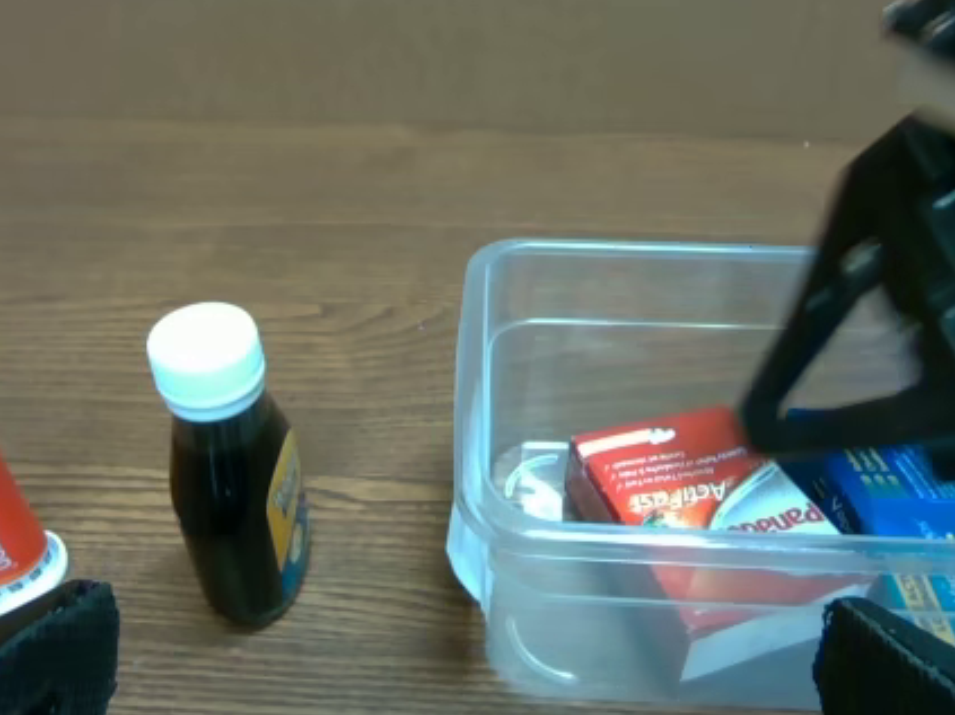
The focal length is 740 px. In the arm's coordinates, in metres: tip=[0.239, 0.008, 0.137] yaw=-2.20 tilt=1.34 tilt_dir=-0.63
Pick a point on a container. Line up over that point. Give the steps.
Container: at (615, 330)
Going straight down, the gripper lands: below the picture
Offset right in the picture ≈ 0.057 m
Offset up in the picture ≈ 0.164 m
Picture right, in the arm's axes = (cos(yaw), sin(yaw)) = (cos(-2.20), sin(-2.20)) = (-0.589, -0.808)
Picture up, in the arm's axes = (-sin(yaw), cos(yaw)) = (0.808, -0.589)
Move = offset right · picture right + offset up · picture up = 0.057 · (-0.589, -0.808) + 0.164 · (0.808, -0.589) = (0.099, -0.143) m
Target = tip + move = (0.239, 0.008) + (0.099, -0.143) = (0.338, -0.135) m
Distance to move = √(0.099² + (-0.143)²) = 0.174 m
Lined up to begin with (within 0.02 m)? 0.174 ≥ 0.02, so no
